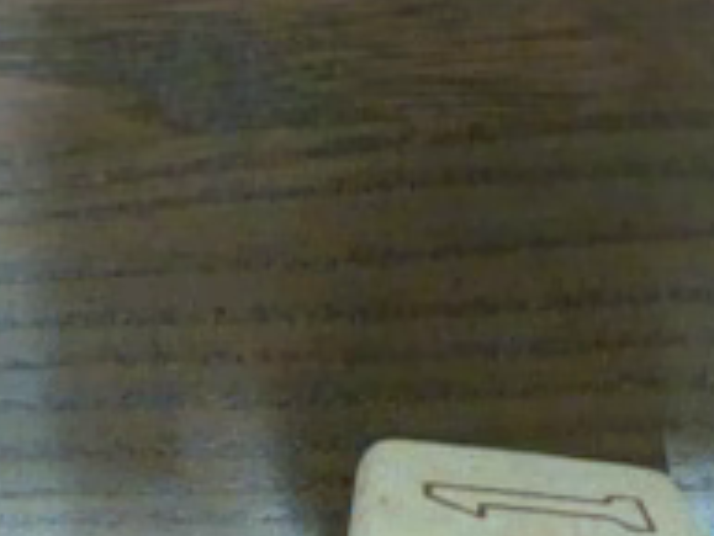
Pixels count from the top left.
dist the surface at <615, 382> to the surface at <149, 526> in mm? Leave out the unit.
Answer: 46
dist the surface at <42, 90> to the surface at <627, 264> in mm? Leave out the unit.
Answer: 54
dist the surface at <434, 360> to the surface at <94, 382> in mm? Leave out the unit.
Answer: 31
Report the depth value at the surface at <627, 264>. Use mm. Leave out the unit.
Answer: 109
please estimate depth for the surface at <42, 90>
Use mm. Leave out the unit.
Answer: 109
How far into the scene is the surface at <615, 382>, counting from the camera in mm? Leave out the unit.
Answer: 111
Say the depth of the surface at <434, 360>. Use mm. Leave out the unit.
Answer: 111
